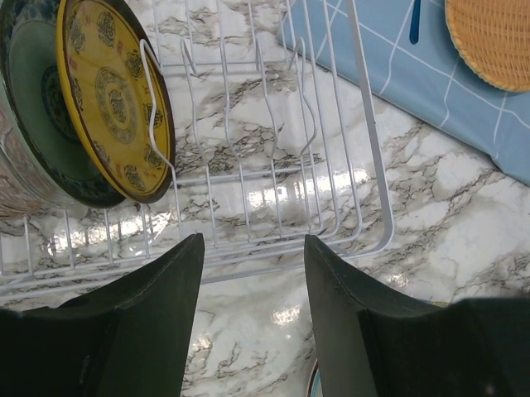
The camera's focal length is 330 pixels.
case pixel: Not in this picture.
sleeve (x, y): Not in this picture.
yellow patterned plate pixel: 112,99
